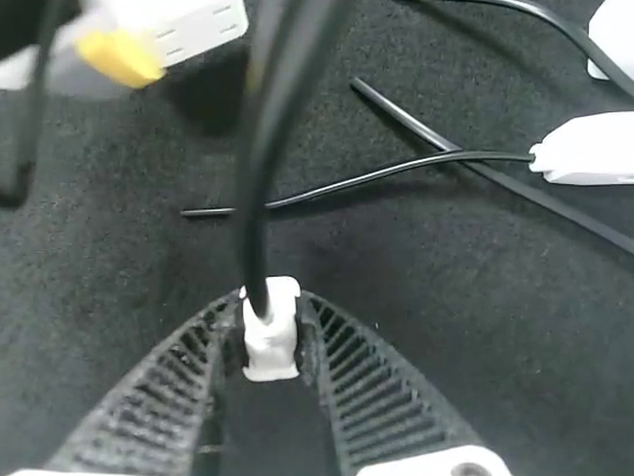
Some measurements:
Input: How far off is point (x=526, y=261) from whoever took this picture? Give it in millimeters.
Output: roughly 192 millimeters
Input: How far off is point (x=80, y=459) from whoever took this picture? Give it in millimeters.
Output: roughly 80 millimeters
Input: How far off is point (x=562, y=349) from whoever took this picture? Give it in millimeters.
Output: roughly 184 millimeters
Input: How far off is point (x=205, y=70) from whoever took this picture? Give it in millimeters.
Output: roughly 220 millimeters
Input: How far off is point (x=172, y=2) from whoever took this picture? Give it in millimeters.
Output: roughly 184 millimeters
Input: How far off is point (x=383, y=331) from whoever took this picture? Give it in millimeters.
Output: roughly 188 millimeters
